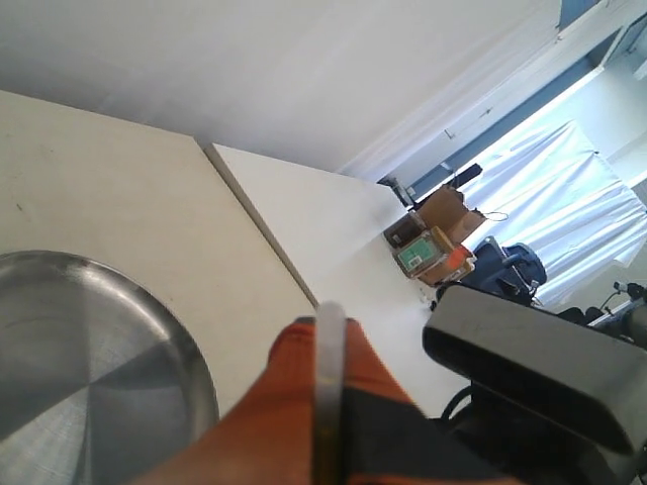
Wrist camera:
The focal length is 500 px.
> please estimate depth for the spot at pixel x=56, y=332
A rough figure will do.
42 cm
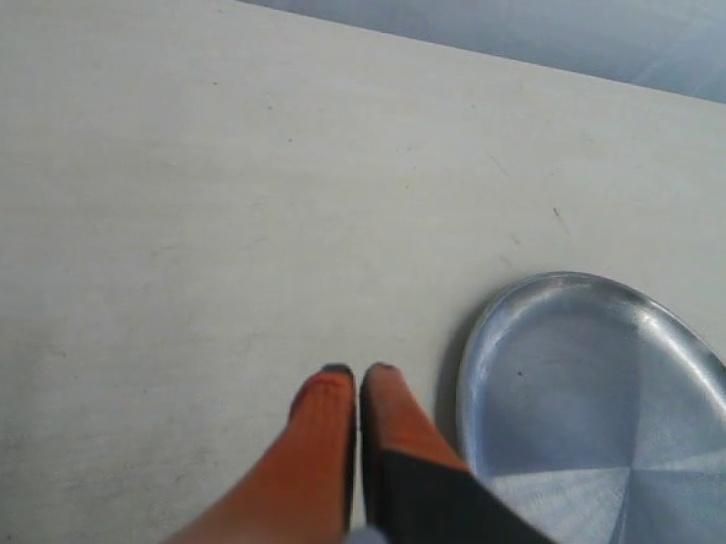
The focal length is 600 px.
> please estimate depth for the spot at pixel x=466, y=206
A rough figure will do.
43 cm
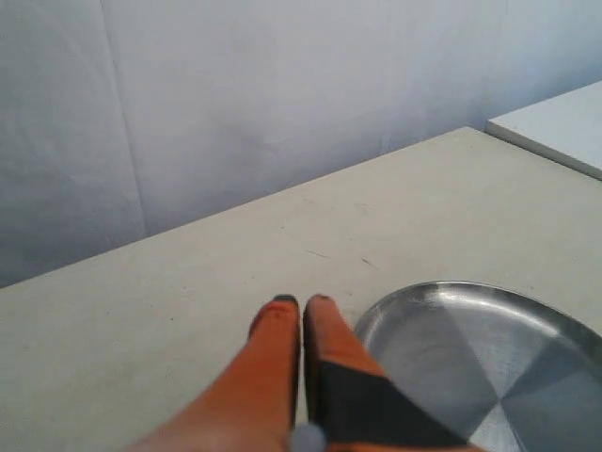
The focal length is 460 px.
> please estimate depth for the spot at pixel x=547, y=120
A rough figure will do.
85 cm
